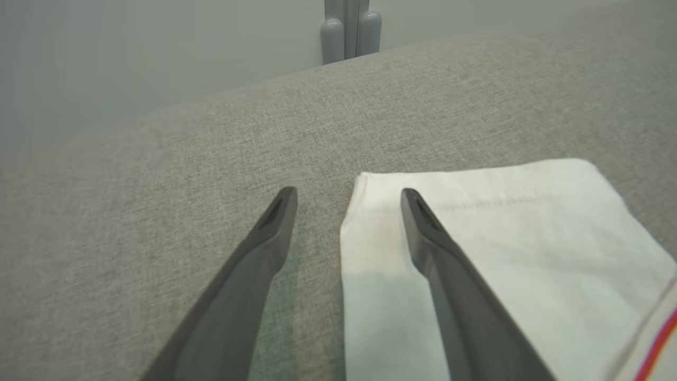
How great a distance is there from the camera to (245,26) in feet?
1.220

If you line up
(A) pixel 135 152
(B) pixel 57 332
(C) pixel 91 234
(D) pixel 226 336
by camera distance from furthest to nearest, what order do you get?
(A) pixel 135 152
(C) pixel 91 234
(B) pixel 57 332
(D) pixel 226 336

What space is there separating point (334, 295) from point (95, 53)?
18.17 inches

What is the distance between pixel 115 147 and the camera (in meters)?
0.144

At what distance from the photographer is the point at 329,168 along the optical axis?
12.8 centimetres

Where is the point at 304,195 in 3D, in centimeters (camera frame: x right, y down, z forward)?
(-1.6, 0.6, 12.0)

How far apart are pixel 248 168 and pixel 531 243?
132mm

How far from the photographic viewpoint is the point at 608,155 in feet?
0.419

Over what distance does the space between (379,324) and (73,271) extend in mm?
129

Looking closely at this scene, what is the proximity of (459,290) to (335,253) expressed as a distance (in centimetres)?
5.2

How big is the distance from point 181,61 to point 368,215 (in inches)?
16.53

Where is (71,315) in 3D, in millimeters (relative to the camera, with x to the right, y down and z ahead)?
(-106, 52, 95)

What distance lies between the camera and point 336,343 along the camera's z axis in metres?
0.089

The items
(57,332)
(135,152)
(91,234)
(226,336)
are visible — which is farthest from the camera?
(135,152)

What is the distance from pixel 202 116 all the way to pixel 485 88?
17.5 cm

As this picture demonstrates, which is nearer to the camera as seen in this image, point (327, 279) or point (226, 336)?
point (226, 336)

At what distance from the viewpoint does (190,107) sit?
160 millimetres

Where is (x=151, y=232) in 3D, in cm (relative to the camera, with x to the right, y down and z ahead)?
(-8.4, 2.2, 11.2)

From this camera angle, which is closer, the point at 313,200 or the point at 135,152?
the point at 313,200

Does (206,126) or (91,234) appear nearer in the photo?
(91,234)

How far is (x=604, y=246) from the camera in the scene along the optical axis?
0.336ft

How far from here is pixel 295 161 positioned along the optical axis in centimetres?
13.1

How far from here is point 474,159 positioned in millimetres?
128
